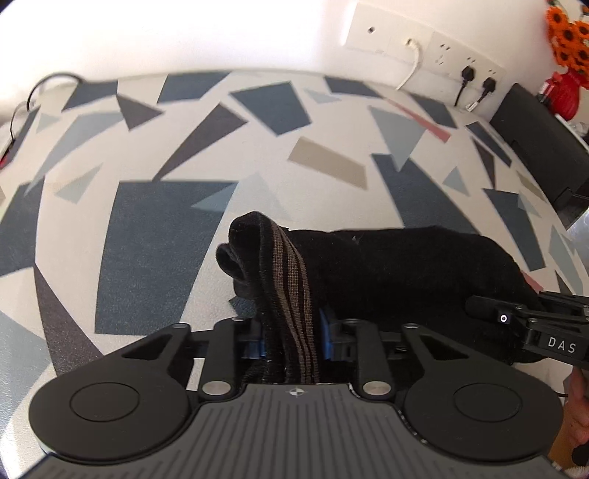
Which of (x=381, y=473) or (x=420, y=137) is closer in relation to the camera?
(x=381, y=473)

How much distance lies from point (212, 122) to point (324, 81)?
247 mm

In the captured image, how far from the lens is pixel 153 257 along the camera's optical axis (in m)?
0.199

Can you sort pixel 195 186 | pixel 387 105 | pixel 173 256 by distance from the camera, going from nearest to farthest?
1. pixel 173 256
2. pixel 195 186
3. pixel 387 105

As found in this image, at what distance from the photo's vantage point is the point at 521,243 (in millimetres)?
306

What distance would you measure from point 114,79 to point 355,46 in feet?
1.469

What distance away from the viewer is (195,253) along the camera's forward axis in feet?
0.686

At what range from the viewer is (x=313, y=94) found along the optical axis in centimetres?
39.4

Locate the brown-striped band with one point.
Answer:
(293,291)

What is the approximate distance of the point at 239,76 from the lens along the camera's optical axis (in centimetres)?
39.5

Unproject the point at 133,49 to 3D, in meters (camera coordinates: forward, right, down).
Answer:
(0.322, -0.279, -0.335)

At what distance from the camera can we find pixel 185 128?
0.294m

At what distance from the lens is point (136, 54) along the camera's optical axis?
333mm

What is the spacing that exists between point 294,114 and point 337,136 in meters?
0.067

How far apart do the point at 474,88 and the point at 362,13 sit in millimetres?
349

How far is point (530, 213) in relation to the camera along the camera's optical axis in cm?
36.0

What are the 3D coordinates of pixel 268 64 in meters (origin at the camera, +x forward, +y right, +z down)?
(0.415, -0.048, -0.321)

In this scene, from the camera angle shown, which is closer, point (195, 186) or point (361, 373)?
point (361, 373)

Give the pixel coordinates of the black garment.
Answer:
(387,273)
